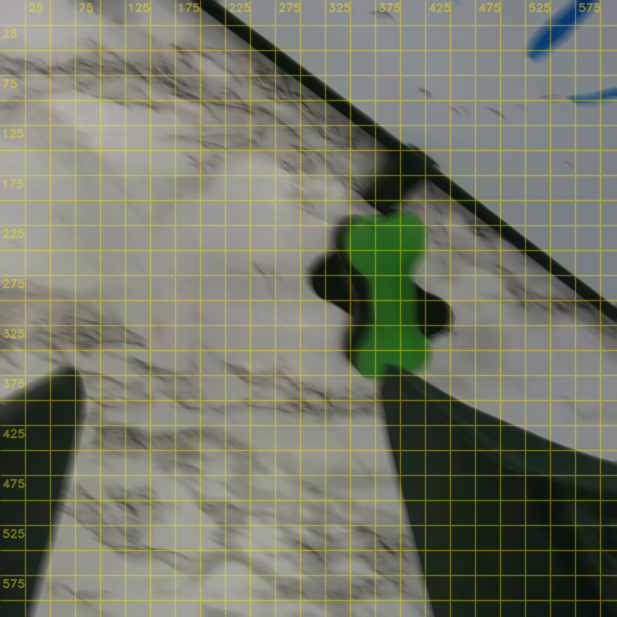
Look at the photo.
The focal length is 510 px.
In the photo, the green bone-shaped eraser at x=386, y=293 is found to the right of the gripper.
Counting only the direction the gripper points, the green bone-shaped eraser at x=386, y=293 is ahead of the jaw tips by 0.066 m.
